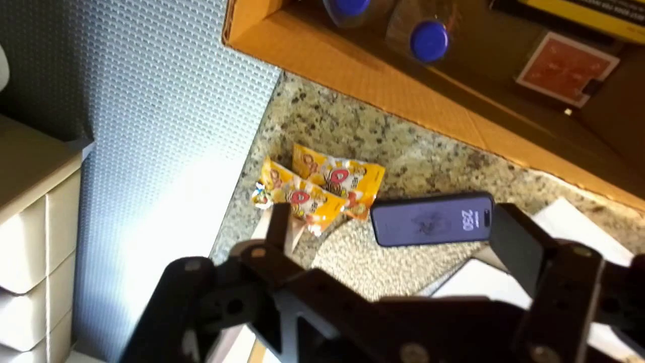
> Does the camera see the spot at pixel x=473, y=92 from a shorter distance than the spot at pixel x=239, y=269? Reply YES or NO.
NO
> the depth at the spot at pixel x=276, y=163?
Its depth is about 450 mm.
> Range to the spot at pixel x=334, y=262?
I'd estimate 547 mm.
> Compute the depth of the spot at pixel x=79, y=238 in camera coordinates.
Somewhere near 2032 mm.
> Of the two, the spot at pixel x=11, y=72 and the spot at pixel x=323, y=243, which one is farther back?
Probably the spot at pixel x=11, y=72.
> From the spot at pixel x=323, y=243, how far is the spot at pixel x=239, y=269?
The distance is about 423 mm.
